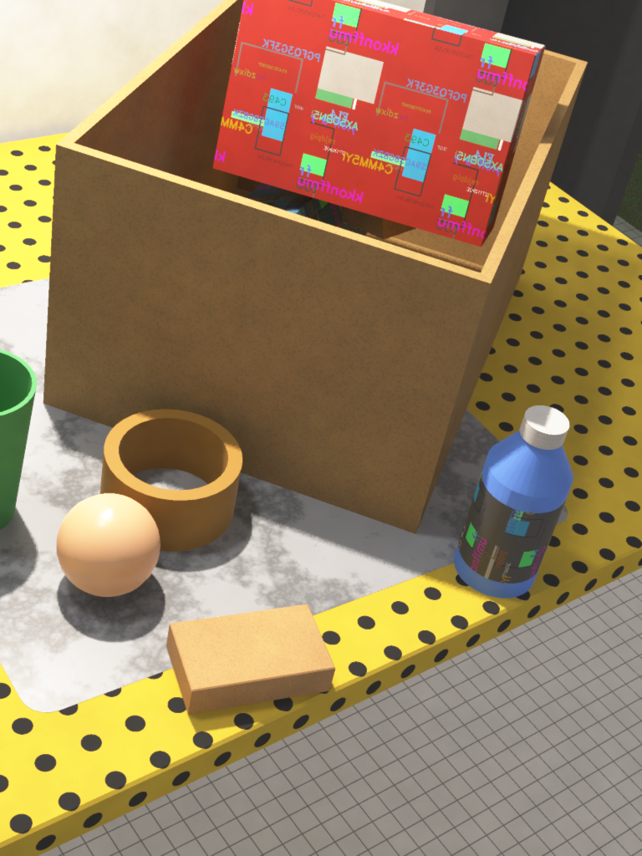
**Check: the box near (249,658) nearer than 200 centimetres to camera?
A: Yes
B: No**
A

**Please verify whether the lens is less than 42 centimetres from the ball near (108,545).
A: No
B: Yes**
A

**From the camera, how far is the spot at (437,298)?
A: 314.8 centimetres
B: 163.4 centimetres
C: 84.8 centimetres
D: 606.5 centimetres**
C

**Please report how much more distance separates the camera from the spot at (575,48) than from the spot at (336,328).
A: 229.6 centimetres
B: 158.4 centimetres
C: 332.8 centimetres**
B

